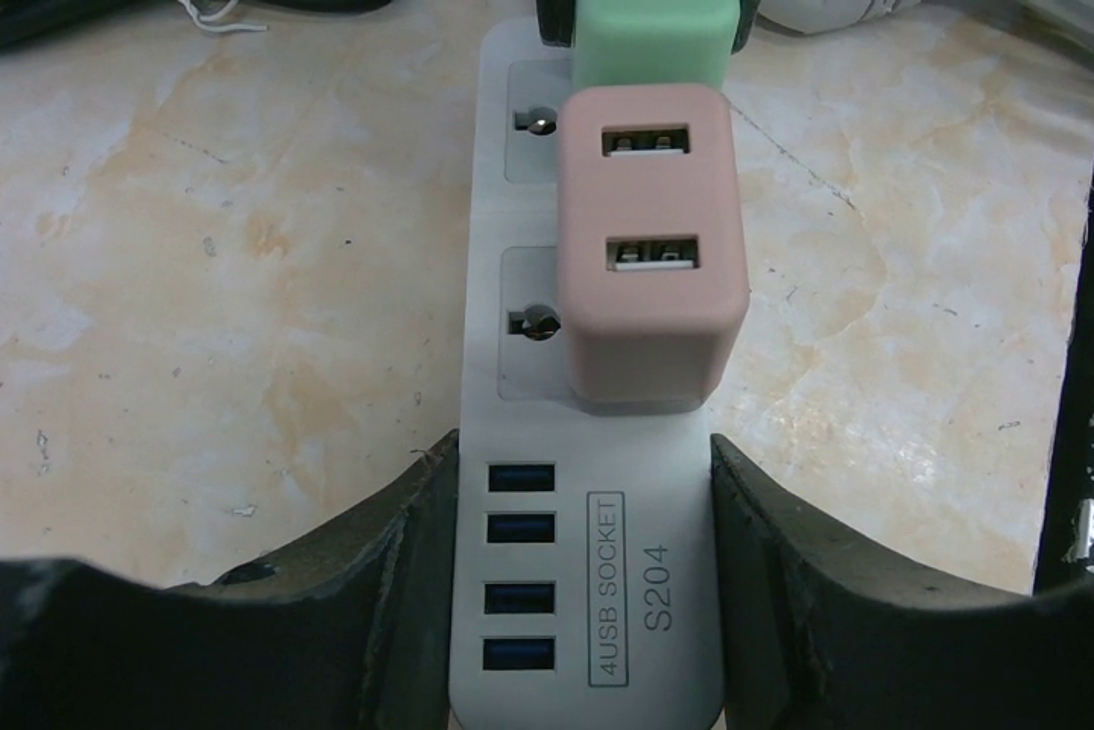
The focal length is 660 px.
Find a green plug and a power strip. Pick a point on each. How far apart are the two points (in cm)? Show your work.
Green plug: pixel (646, 41), depth ~ 10.0 cm
Power strip: pixel (584, 581), depth ~ 11.8 cm
Gap in the image plane ~ 8.9 cm
Depth gap = 11.8 - 10.0 = 1.8 cm
Straight-line distance = sqrt(gap in the image plane**2 + depth gap**2) = sqrt(8.9**2 + 1.8**2) = 9.1 cm
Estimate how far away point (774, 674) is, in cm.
9.2
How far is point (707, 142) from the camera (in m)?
0.092
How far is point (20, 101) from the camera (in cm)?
18.5
